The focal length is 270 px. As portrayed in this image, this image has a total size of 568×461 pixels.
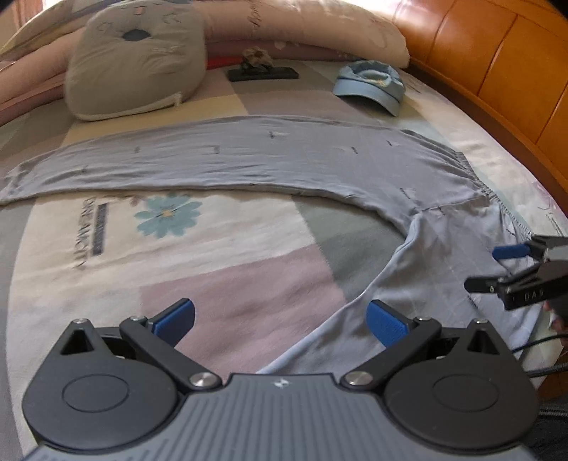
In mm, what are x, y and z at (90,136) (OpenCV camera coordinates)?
(-326, -175, 341)

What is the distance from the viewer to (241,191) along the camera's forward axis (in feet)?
0.964

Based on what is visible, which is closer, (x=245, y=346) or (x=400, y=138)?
(x=245, y=346)

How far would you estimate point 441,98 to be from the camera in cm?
66.8

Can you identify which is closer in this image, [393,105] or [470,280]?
[470,280]

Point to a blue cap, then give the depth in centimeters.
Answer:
(371, 84), 48.3 centimeters

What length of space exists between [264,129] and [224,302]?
270 millimetres

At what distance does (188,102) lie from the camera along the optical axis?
0.424m

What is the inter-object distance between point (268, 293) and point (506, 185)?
0.529 metres

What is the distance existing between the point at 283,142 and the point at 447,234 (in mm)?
251

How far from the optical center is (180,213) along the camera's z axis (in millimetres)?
265

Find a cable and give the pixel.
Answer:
(539, 340)

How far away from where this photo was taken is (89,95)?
342 millimetres

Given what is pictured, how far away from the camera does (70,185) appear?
0.885 feet

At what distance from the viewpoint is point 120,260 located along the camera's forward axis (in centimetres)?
22.2

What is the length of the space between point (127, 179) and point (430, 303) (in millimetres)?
371

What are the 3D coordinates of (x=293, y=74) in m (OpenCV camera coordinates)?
(0.029, -0.386, 0.533)

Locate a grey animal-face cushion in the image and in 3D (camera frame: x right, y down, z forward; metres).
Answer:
(138, 60), at (-0.265, -0.334, 0.355)

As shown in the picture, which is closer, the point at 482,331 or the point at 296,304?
the point at 482,331

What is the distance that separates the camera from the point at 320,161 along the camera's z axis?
337mm

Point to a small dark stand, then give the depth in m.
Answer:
[262,72], 0.521 m
